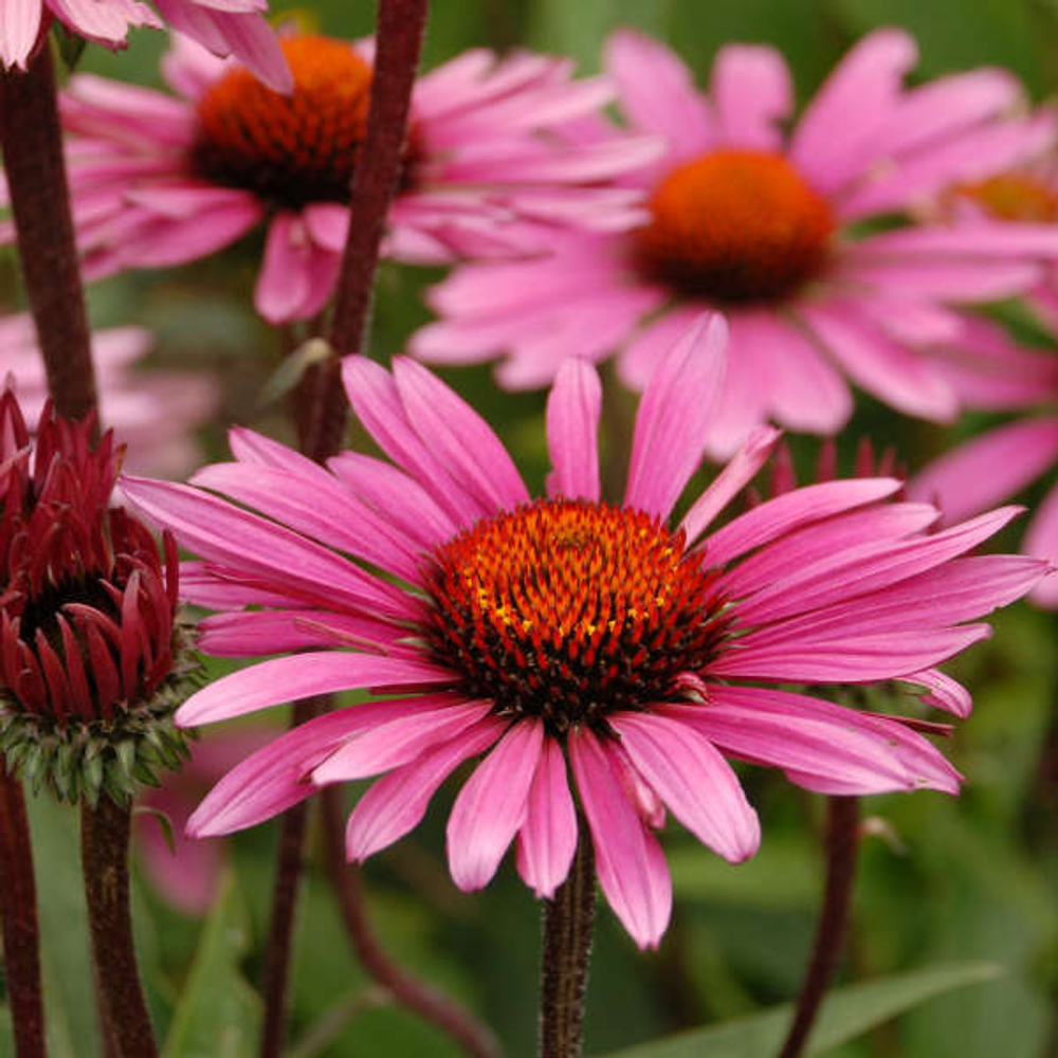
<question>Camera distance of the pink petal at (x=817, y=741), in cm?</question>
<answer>Seen from the camera, the pink petal at (x=817, y=741) lies at a depth of 28.3 cm.</answer>
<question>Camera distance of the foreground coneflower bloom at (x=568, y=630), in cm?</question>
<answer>Seen from the camera, the foreground coneflower bloom at (x=568, y=630) lies at a depth of 31.3 cm.</answer>
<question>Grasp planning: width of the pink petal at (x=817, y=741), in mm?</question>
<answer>From the image, the width of the pink petal at (x=817, y=741) is estimated at 9 mm.</answer>
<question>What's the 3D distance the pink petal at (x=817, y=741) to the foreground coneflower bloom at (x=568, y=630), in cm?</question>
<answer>Taking depth into account, the pink petal at (x=817, y=741) and the foreground coneflower bloom at (x=568, y=630) are 4.1 cm apart.</answer>
